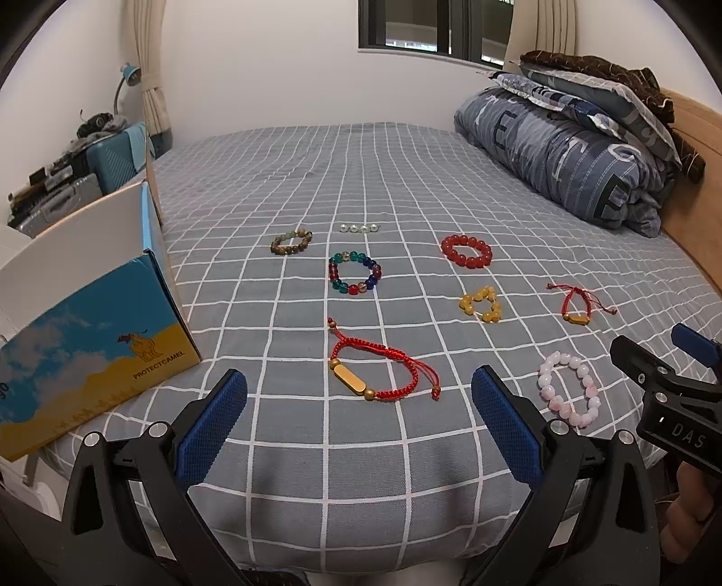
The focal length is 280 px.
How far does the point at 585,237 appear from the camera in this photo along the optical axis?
0.408m

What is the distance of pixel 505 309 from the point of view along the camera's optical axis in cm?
26.8

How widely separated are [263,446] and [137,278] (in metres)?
0.139

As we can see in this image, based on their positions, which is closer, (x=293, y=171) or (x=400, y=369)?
(x=400, y=369)

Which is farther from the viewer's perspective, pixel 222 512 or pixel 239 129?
pixel 239 129

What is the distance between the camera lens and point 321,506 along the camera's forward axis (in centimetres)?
12.8

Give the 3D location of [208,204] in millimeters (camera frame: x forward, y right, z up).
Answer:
(516, -327, 199)

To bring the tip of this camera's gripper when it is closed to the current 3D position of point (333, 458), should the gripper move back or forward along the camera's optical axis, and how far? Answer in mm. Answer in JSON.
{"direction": "forward", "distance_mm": 21}

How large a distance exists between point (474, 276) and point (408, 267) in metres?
0.082

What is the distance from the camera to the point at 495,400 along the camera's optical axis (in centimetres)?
8.7

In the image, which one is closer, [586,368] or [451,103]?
[586,368]

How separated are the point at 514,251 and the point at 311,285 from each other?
29.4 centimetres

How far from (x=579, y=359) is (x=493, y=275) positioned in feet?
0.501

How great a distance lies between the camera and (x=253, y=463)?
14.5cm

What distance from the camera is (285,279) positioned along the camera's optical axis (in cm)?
29.7

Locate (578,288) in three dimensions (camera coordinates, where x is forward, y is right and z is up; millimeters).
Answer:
(289, 298, 11)

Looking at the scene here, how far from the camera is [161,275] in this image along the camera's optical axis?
156mm

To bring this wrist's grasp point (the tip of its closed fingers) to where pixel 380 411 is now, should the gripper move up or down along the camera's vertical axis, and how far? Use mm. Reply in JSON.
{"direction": "down", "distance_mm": 44}

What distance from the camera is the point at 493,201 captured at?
0.554 m

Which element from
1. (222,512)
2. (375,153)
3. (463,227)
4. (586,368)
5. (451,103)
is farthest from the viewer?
(451,103)

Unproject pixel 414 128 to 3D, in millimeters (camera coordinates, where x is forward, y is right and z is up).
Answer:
(1056, 245, 744)

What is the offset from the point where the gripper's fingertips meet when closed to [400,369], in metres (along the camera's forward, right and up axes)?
(0.078, 0.032, -0.022)

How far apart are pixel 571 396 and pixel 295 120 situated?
1348 mm

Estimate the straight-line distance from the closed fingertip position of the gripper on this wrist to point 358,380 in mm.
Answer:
66

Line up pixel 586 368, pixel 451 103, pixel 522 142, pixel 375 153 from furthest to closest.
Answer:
pixel 451 103, pixel 375 153, pixel 522 142, pixel 586 368

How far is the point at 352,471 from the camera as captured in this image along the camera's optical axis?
145 millimetres

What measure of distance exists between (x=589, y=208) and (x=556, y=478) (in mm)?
741
